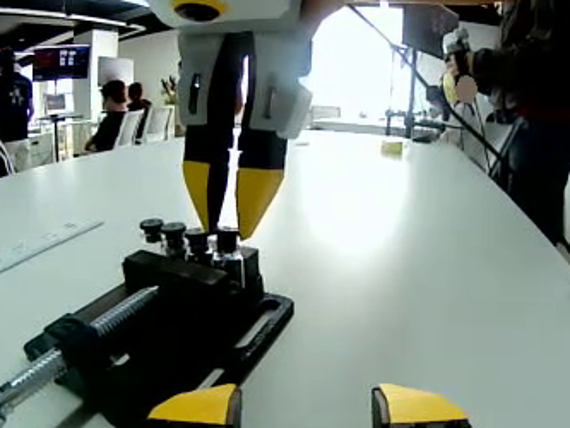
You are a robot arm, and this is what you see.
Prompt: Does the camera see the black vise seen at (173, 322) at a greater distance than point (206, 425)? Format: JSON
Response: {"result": true}

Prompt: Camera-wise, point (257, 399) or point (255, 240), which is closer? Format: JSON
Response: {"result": "point (257, 399)"}

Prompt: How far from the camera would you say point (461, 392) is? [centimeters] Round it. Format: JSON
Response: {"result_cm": 17}

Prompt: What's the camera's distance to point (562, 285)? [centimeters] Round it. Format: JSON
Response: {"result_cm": 28}

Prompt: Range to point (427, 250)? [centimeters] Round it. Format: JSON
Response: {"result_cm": 37}

